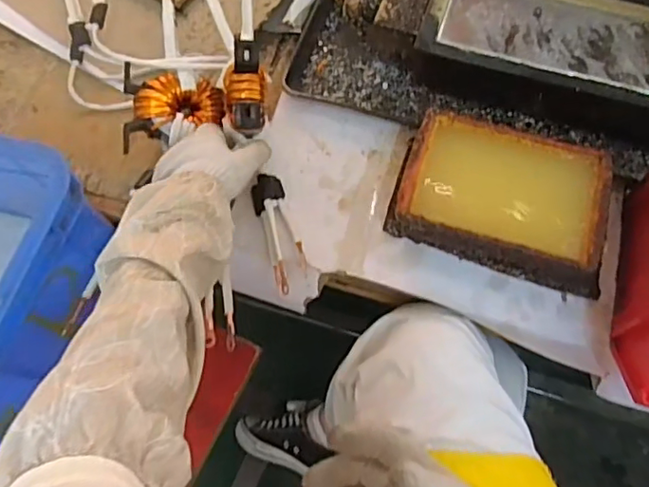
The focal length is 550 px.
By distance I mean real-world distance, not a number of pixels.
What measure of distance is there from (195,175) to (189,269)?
0.089 meters

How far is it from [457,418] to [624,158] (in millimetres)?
346

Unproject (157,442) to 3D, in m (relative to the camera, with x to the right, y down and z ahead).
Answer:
(-0.092, 0.112, 0.359)

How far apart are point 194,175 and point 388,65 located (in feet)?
0.978

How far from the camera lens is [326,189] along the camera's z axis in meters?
0.617

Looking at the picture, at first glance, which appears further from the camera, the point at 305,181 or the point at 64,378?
the point at 305,181

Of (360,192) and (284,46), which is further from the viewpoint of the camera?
(284,46)

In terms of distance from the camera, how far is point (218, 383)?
24.88 inches

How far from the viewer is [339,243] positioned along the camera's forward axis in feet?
1.948

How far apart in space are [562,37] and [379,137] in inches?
9.27

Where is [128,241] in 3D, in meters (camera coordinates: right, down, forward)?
(-0.142, -0.005, 0.445)

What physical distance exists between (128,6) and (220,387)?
0.510m

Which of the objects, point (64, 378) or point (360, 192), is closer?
point (64, 378)

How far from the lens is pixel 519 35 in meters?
0.558

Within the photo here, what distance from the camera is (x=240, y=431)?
95.2cm

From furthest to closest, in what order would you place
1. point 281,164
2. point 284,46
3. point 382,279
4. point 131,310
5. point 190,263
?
point 284,46, point 281,164, point 382,279, point 190,263, point 131,310

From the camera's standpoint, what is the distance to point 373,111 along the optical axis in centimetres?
63.7

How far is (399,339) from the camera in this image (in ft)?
1.667

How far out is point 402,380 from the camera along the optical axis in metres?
0.496

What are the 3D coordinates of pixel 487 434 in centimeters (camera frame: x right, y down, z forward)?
(13.8, 15.5, 46.8)

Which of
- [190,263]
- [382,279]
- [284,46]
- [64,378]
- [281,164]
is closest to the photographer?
[64,378]

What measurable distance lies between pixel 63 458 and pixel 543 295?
0.425m

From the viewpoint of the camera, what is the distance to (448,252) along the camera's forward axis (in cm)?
57.4
